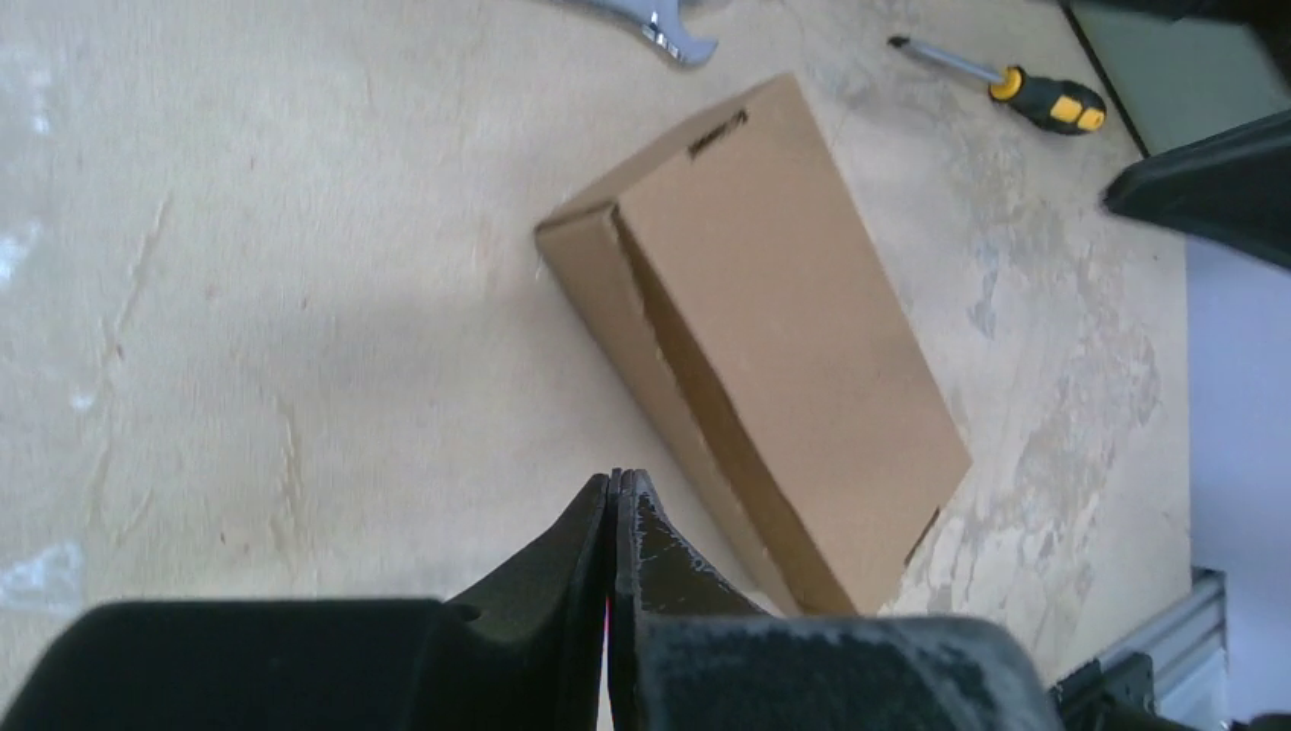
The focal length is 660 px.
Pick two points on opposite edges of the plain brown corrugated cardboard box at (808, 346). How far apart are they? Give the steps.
True span ≈ 10.3 cm
Edges: (665, 439), (892, 292)
Span in pixels = √((892 − 665)² + (439 − 292)²) = 270 px
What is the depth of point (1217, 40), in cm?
40.9
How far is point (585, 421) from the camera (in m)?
0.232
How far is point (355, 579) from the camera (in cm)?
18.8
